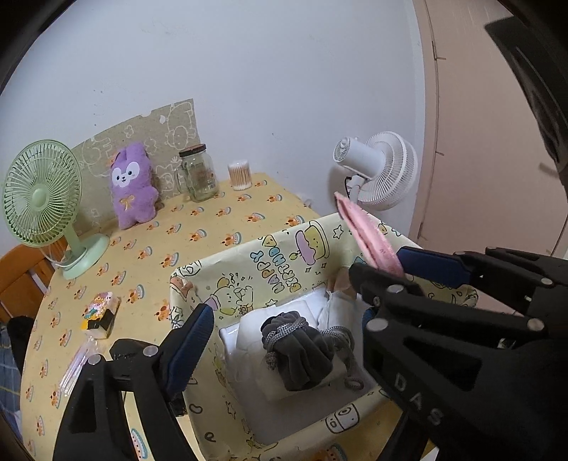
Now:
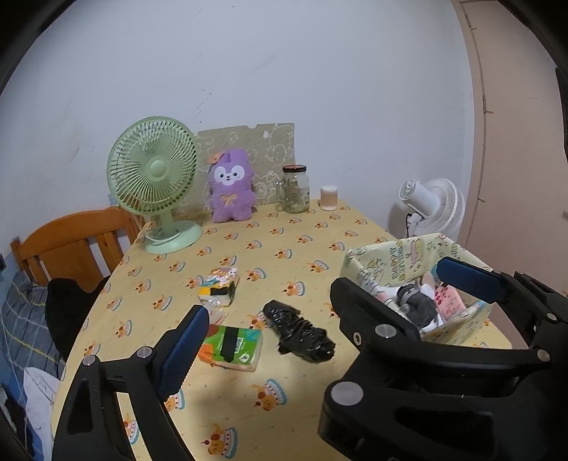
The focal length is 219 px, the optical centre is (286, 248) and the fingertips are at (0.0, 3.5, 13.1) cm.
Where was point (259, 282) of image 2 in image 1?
[136, 305]
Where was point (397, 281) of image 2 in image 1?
[287, 295]
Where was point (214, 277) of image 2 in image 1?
[93, 306]
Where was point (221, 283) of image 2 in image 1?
[97, 312]
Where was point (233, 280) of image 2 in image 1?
[109, 308]
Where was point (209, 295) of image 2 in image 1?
[87, 329]
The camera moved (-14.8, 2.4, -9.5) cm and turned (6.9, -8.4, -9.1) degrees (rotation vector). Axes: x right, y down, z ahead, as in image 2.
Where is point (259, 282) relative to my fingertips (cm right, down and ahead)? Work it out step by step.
In image 1: (136, 305)
Lens distortion: too large to triangulate
Depth ≈ 37.7 cm
Right of the camera ≈ -4.7 cm
Down from the camera ≈ 6.1 cm
From the fingertips = (right, down, depth) - fingertips = (-4.7, 6.1, 37.7) - (0.0, 3.5, 13.1) = (-4.7, 2.6, 24.6) cm
Is that point where the fingertips would close? no
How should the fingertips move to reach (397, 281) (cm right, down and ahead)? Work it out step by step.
In image 1: (287, 295)
Lens distortion: too large to triangulate
Depth ≈ 30.7 cm
Right of the camera ≈ 17.2 cm
Down from the camera ≈ 5.2 cm
From the fingertips = (right, down, depth) - fingertips = (17.2, 5.2, 30.7) - (0.0, 3.5, 13.1) = (17.2, 1.7, 17.6) cm
Is that point where the fingertips would close? no
